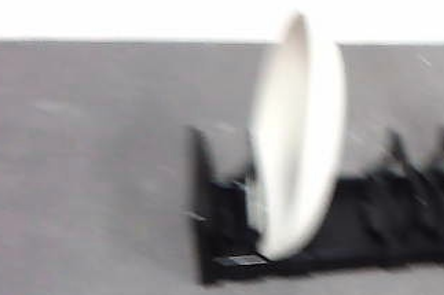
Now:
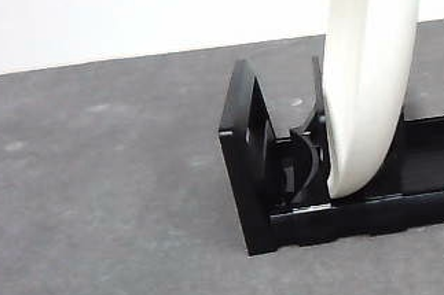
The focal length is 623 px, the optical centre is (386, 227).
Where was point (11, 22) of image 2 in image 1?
out of view
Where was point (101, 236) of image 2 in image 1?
[80, 256]
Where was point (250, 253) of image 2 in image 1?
[200, 285]
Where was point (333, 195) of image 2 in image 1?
[269, 258]
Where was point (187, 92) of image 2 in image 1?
[128, 99]
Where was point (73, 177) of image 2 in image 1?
[43, 189]
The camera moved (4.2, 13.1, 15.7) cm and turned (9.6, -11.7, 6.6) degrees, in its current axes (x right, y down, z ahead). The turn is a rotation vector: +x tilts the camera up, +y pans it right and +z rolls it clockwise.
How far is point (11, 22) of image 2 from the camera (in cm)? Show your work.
Match in image 1: out of view, so can't triangulate
Estimated depth ≈ 65.6 cm
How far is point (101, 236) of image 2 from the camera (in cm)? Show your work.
Match in image 1: (80, 256)
Lens distortion: small
Without the rotation = (80, 256) rotated by (-9.6, 11.7, -6.6) degrees = (231, 383)
Shift in y = 383 − 236 = 147 px
Pixels from centre = 383 − 227 = 156 px
Depth = (focal length × move down − pixels from centre × move ahead) / shift = (623 × 13.1 − 156 × 15.7) / 147 = (8161.3 − 2449.2) / 147 = 5712.1 / 147 = 38.9 cm
